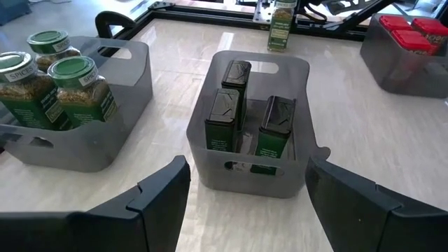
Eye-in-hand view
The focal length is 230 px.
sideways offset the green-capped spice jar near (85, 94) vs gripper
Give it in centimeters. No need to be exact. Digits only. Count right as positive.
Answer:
-18
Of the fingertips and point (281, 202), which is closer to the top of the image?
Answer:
the fingertips
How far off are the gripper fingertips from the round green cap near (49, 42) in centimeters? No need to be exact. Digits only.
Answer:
31
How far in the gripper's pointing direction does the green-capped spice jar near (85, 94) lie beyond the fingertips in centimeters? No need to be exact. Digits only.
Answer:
17
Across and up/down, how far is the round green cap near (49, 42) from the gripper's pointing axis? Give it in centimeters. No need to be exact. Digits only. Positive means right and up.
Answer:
-23, 6
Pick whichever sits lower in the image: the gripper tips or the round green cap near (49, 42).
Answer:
the gripper tips
